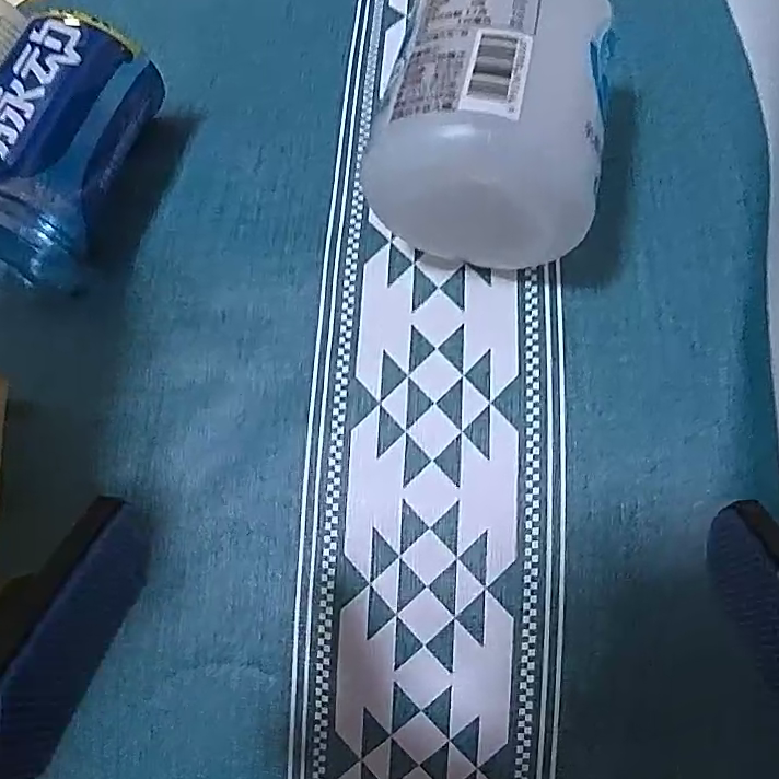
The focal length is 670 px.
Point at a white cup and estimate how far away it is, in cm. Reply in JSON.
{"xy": [491, 129], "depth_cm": 14.4}
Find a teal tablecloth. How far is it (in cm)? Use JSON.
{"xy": [223, 338], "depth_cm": 20.0}
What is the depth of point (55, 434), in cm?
19.8
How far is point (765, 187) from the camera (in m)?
0.186
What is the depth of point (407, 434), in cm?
18.0
